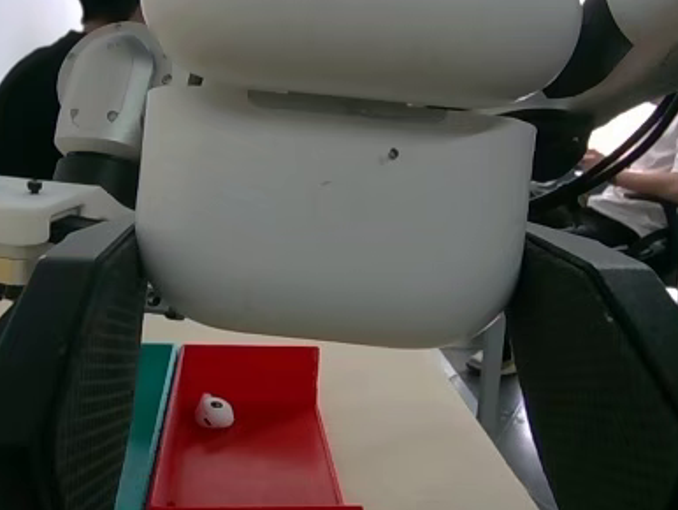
The photo places pixel (x=613, y=271) at a depth of 0.078 meters.
From the camera's viewpoint, the farther of pixel (x=148, y=72) and pixel (x=232, y=414) is pixel (x=232, y=414).
Measured point to point, pixel (x=238, y=192) and pixel (x=148, y=72) are 0.241 meters apart.
As for pixel (x=311, y=489) and pixel (x=67, y=282), the farther away is pixel (x=311, y=489).
Pixel (x=74, y=62) is at a depth of 0.305 meters.
Along the camera's viewing axis, pixel (x=238, y=192) is 0.085 meters out.
Between pixel (x=74, y=62) and pixel (x=311, y=489), the distance is 0.231 meters.
Pixel (x=67, y=282) lies at a distance from pixel (x=232, y=414) of about 0.323 meters.
